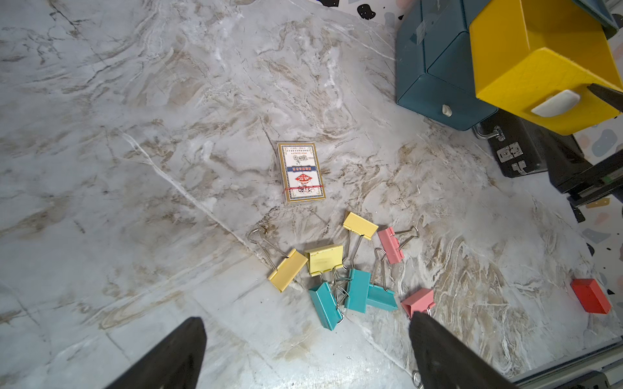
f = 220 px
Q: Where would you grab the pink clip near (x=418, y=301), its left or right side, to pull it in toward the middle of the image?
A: Left
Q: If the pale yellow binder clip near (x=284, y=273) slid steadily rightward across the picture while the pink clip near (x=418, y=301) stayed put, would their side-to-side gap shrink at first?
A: Yes
